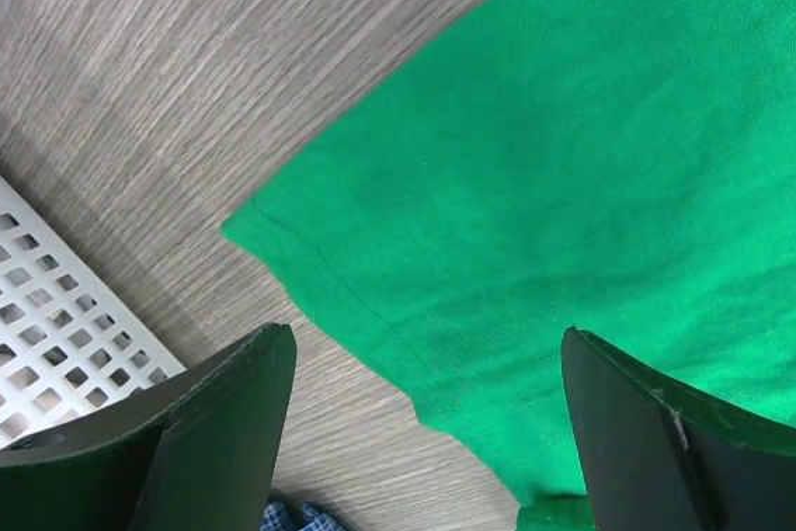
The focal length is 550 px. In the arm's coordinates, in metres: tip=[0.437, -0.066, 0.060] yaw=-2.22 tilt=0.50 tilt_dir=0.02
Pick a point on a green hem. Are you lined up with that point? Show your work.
Green hem: at (340, 299)
Where the gripper would land: (464, 272)
Offset right in the image: about -0.048 m
Offset up in the image: about -0.020 m
Image right, in the arm's axes = (cos(yaw), sin(yaw)) = (cos(-2.22), sin(-2.22)) = (-0.605, -0.797)
Image up, in the arm's axes = (-sin(yaw), cos(yaw)) = (0.797, -0.605)
Move = offset right * image right + offset up * image up = -0.048 * (-0.605, -0.797) + (-0.020) * (0.797, -0.605) = (0.013, 0.050) m
Goal = tip + move = (0.437, -0.066) + (0.013, 0.050) = (0.450, -0.016) m
Distance to move = sqrt(0.013^2 + 0.050^2) = 0.052 m
Lined up (within 0.02 m)? 0.052 >= 0.02, so no
